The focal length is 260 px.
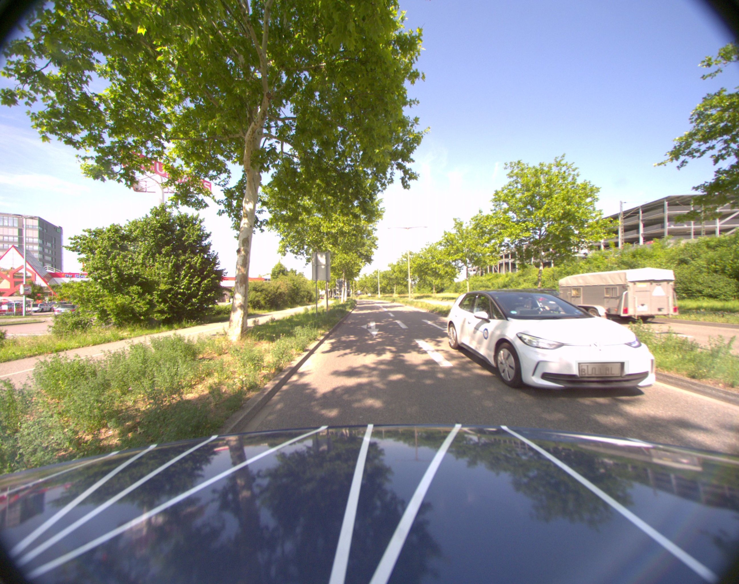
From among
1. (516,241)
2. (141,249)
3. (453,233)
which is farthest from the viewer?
(453,233)

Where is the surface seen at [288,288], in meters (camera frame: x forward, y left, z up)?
(34.85, 11.01, 0.84)

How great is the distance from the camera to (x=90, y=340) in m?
9.54

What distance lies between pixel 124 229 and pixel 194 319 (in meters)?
5.76

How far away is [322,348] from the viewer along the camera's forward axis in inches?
315

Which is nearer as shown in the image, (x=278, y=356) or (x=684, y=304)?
(x=278, y=356)

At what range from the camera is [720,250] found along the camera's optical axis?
2080 cm

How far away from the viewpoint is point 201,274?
14.8 m

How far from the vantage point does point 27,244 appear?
31.6 m

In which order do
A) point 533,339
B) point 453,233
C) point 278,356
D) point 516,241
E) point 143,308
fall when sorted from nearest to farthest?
1. point 533,339
2. point 278,356
3. point 143,308
4. point 516,241
5. point 453,233

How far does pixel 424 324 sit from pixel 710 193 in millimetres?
12855

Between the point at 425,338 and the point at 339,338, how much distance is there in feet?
10.5

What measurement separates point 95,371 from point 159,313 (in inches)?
375

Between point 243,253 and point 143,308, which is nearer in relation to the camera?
point 243,253

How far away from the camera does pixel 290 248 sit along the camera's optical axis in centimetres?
2055

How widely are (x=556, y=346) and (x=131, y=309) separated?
15.3 metres

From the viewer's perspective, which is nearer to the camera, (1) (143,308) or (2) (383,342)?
(2) (383,342)

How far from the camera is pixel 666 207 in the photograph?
187ft

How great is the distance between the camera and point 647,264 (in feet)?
85.8

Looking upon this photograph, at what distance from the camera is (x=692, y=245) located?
2641cm

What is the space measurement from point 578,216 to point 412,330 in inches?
797

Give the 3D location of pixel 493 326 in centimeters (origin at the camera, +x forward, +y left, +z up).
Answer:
(485, -229, -58)

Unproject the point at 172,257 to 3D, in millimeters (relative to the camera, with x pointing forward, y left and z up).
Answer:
(14422, 11020, 2076)
